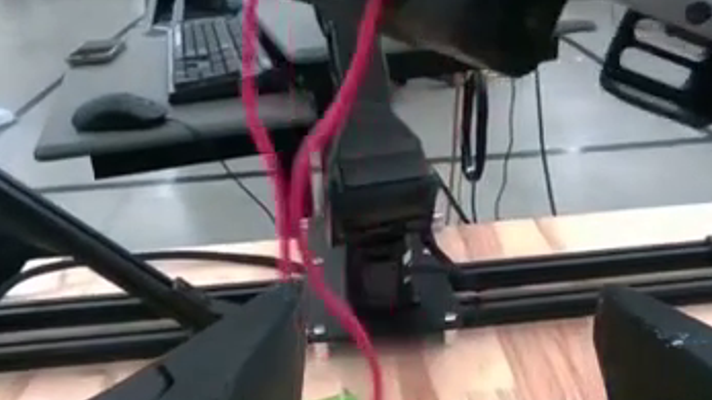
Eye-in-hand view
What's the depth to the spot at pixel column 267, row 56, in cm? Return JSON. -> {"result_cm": 101}
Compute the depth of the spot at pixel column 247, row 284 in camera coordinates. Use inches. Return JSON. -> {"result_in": 24}
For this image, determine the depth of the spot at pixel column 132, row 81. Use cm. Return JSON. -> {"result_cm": 105}
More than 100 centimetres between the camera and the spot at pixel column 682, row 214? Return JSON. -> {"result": false}
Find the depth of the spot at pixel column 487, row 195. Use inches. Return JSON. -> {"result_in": 103}
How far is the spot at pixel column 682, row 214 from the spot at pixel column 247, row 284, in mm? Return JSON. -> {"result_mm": 470}
